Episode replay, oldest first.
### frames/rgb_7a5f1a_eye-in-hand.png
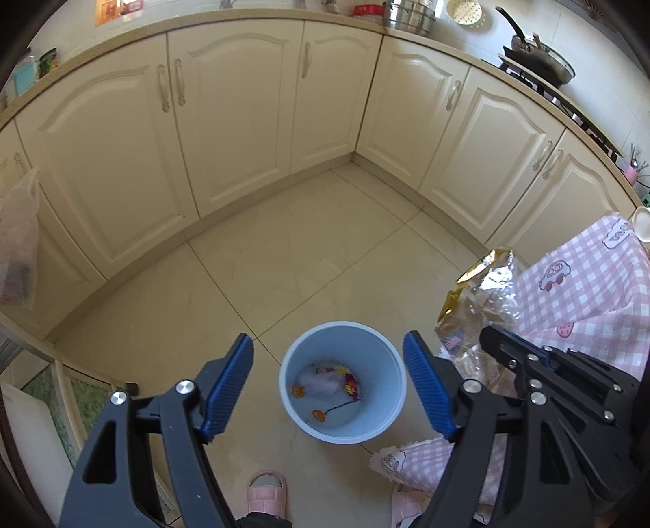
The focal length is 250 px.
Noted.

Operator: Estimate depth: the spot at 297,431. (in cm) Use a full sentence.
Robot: The spot at 297,431 is at a depth of 58.8 cm.
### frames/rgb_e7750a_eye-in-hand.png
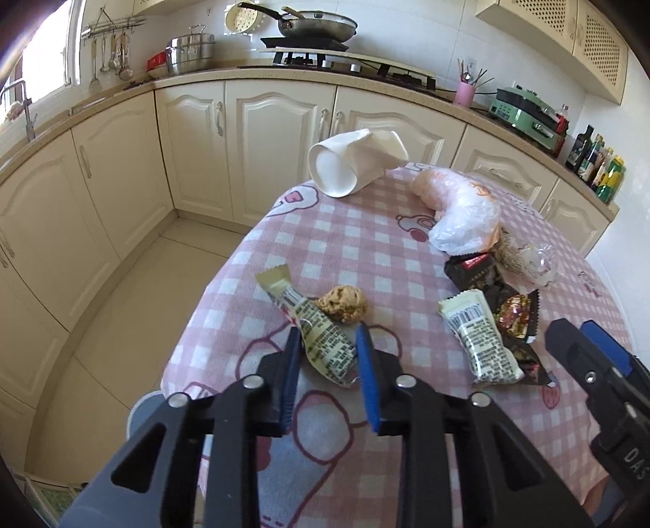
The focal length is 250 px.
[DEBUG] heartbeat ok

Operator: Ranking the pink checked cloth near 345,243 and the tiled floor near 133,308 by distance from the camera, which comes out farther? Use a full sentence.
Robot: Of the two, the pink checked cloth near 345,243 and the tiled floor near 133,308, the farther is the tiled floor.
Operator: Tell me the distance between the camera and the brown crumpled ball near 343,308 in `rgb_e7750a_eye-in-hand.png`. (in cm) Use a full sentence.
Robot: The brown crumpled ball near 343,308 in `rgb_e7750a_eye-in-hand.png` lies at roughly 13.4 cm from the camera.
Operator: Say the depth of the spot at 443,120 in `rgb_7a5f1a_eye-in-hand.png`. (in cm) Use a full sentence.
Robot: In camera coordinates, the spot at 443,120 in `rgb_7a5f1a_eye-in-hand.png` has a depth of 80.9 cm.
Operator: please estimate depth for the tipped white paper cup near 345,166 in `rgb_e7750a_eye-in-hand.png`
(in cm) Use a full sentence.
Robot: The distance between the lens and the tipped white paper cup near 345,166 in `rgb_e7750a_eye-in-hand.png` is 19.3 cm.
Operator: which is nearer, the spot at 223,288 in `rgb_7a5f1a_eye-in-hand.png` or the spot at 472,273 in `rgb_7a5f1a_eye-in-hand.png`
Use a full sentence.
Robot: From the camera's viewpoint, the closer of the spot at 223,288 in `rgb_7a5f1a_eye-in-hand.png` and the spot at 472,273 in `rgb_7a5f1a_eye-in-hand.png` is the spot at 472,273 in `rgb_7a5f1a_eye-in-hand.png`.
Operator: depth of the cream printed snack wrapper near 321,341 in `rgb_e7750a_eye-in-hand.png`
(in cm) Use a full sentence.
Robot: The distance between the lens and the cream printed snack wrapper near 321,341 in `rgb_e7750a_eye-in-hand.png` is 12.2 cm.
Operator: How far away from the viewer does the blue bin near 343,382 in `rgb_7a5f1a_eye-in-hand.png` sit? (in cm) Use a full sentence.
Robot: The blue bin near 343,382 in `rgb_7a5f1a_eye-in-hand.png` has a depth from the camera of 66.8 cm.
